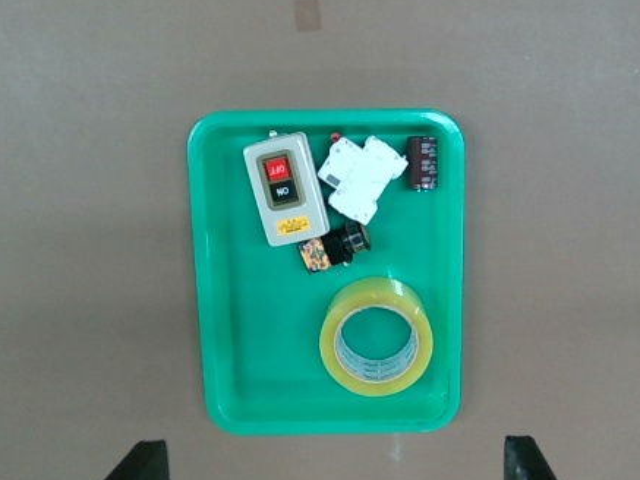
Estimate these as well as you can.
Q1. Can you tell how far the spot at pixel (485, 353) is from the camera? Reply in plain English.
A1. Looks like 59.9 cm.

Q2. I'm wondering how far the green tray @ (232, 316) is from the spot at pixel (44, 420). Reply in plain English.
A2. Around 24.5 cm, point to point.

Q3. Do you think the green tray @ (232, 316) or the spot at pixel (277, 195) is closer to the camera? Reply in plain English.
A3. The spot at pixel (277, 195), it seems.

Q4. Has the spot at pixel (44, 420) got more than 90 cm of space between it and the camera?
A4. No

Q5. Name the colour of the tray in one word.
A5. Green

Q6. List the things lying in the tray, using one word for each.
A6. switch, breaker, capacitor, button, tape

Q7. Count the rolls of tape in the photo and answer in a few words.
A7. One roll

